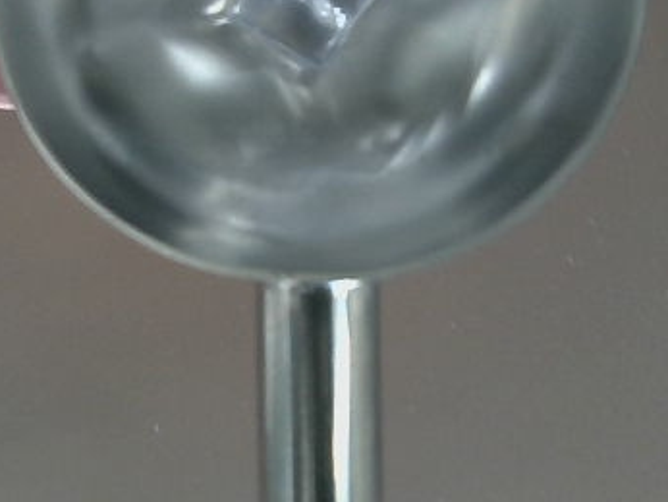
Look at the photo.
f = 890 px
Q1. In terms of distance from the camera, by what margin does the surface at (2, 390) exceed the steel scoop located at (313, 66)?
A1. Roughly 6.0 in farther from the camera.

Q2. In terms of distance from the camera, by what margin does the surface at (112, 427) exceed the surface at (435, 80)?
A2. Roughly 5.9 in farther from the camera.

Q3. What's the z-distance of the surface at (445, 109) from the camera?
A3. Its depth is about 5.3 in.

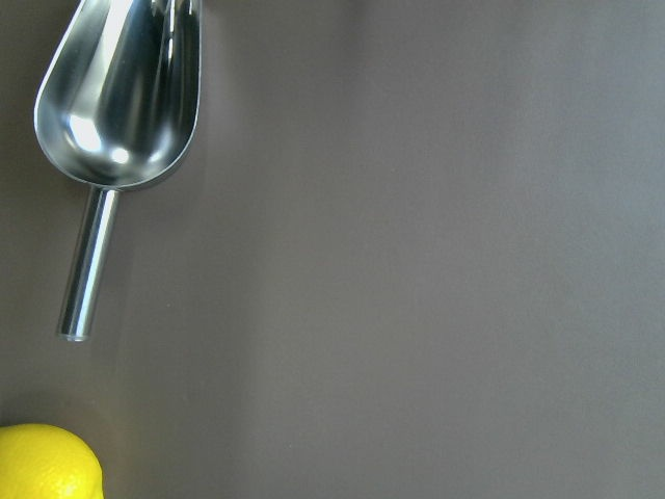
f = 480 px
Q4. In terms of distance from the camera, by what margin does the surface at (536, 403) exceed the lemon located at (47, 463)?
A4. Roughly 1.9 in farther from the camera.

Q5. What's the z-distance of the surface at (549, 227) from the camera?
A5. Its depth is about 13.4 in.

